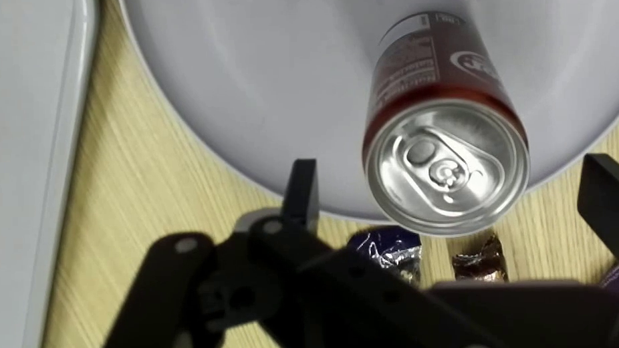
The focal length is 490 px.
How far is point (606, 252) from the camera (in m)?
0.301
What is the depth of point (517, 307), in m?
0.088
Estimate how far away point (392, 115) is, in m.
0.158
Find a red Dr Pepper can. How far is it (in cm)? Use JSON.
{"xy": [446, 143], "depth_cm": 15.9}
